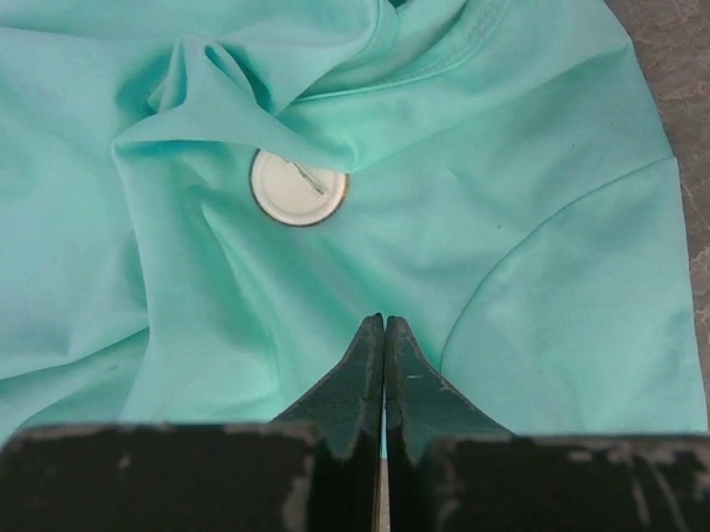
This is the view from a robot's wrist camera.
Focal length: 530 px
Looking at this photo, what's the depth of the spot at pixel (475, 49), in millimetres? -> 211 mm
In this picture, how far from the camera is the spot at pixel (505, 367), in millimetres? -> 219 mm
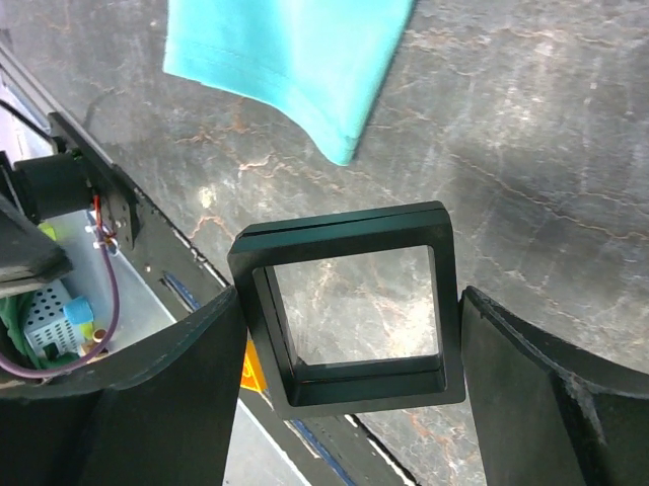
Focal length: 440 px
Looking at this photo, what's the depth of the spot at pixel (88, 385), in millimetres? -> 71 mm
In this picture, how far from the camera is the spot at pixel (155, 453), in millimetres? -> 81 mm
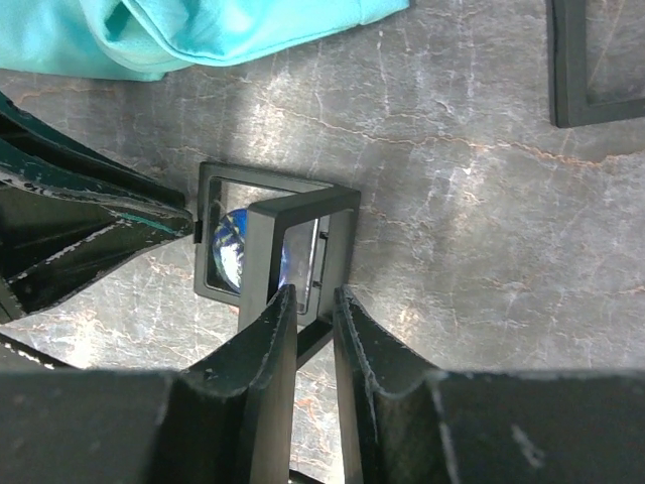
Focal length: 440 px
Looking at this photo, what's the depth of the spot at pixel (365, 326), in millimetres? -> 104 mm
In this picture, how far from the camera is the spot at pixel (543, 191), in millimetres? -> 187 mm
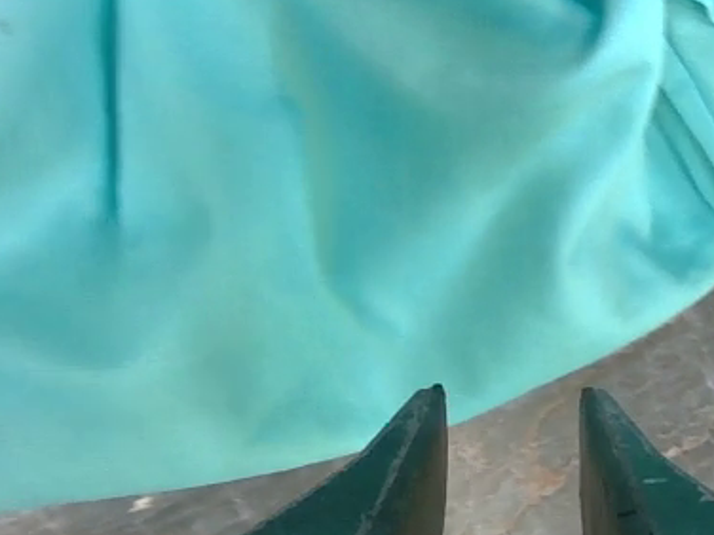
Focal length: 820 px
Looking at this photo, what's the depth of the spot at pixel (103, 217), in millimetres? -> 200 mm
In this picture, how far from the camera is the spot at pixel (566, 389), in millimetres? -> 232 mm
